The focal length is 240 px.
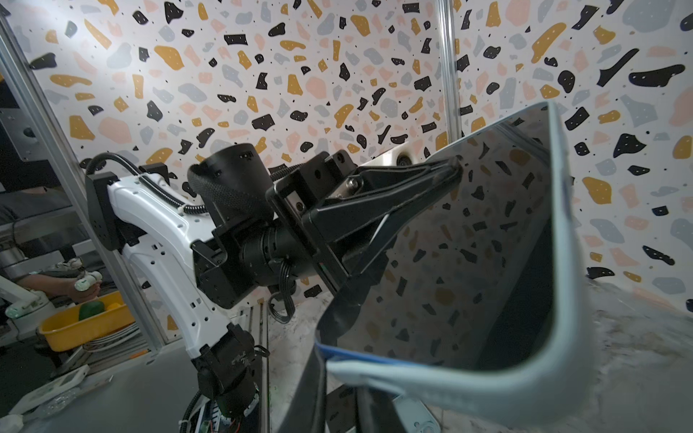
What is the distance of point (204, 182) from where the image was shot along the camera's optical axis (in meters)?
0.209

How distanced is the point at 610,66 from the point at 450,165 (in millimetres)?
596

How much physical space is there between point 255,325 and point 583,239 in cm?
82.7

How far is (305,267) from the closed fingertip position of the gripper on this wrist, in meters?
0.089

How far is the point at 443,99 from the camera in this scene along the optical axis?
2.604 ft

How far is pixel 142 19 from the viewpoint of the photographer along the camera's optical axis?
1.825 ft

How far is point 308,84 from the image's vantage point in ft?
2.249

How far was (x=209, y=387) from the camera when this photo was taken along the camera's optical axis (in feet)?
1.275

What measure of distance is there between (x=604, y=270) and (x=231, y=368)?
78.4cm

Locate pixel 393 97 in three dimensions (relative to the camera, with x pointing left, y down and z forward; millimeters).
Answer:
(-163, -339, 756)

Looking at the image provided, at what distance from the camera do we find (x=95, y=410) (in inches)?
20.20

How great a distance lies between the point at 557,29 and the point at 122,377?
121.9 centimetres

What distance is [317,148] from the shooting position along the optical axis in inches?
28.44

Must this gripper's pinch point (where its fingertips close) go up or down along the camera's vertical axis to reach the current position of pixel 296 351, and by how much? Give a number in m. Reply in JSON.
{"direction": "down", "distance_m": 0.236}

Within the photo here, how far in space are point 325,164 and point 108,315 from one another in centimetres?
88.2

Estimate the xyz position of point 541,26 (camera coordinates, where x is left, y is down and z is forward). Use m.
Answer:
(-0.435, -0.381, 0.529)

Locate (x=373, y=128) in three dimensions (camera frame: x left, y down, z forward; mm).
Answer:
(-101, -249, 759)

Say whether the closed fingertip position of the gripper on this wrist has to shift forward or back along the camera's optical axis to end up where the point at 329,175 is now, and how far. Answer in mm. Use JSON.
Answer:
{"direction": "forward", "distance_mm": 82}

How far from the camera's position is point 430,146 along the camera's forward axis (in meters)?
0.816

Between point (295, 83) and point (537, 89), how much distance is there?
1.969 feet

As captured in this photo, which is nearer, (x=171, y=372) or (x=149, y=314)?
(x=171, y=372)

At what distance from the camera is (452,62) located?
0.749 metres

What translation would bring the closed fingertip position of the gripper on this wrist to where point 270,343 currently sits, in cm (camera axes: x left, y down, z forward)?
(16.8, 24.0, 48.6)

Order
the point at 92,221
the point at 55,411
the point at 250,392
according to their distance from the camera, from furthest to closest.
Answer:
1. the point at 55,411
2. the point at 250,392
3. the point at 92,221

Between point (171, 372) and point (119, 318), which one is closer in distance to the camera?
point (171, 372)

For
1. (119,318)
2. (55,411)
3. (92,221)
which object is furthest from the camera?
(119,318)
